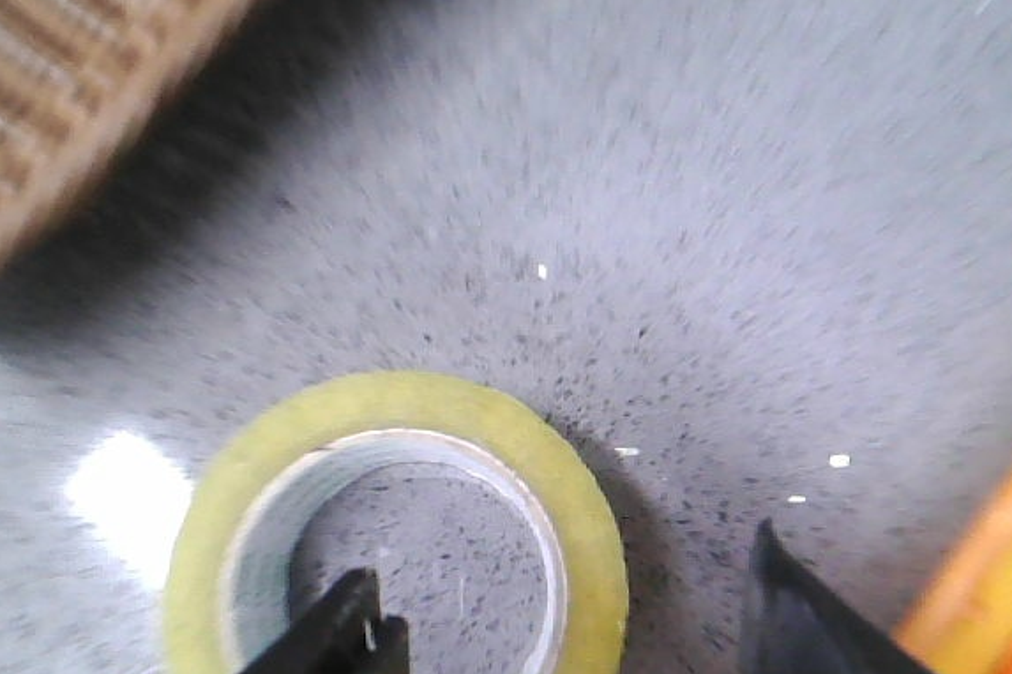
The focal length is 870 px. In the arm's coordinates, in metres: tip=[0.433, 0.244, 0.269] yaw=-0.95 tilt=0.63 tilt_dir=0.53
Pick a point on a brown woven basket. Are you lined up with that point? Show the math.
Brown woven basket: pixel (108, 82)
Where the gripper would land, going straight down: (548, 627)
Gap right in the image ≈ -0.102 m
Gap up in the image ≈ 0.124 m
Image right, in the arm's axes = (cos(yaw), sin(yaw)) = (cos(-0.95), sin(-0.95)) = (0.582, -0.813)
Image up, in the arm's axes = (-sin(yaw), cos(yaw)) = (0.813, 0.582)
Move = gap right · image right + gap up · image up = -0.102 · (0.582, -0.813) + 0.124 · (0.813, 0.582) = (0.041, 0.155) m
New position = tip + move = (0.433, 0.244) + (0.041, 0.155) = (0.474, 0.399) m
Distance to move = √(0.041² + 0.155²) = 0.160 m
Lined up (within 0.02 m)? 0.160 ≥ 0.02, so no
